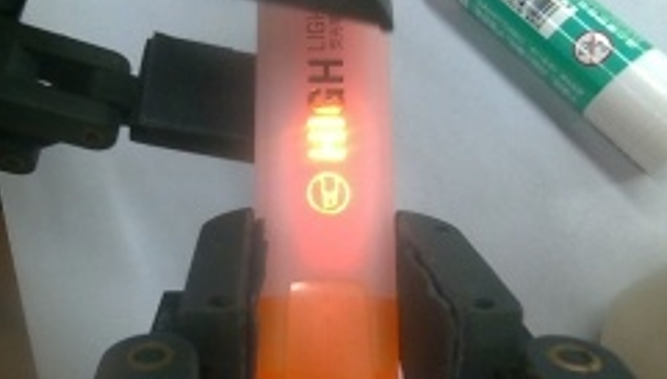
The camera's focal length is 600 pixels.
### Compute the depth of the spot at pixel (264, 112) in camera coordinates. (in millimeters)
93 millimeters

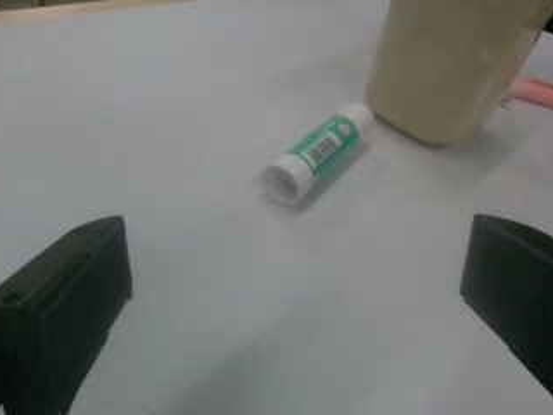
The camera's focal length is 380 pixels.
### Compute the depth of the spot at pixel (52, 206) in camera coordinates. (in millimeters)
187 millimeters

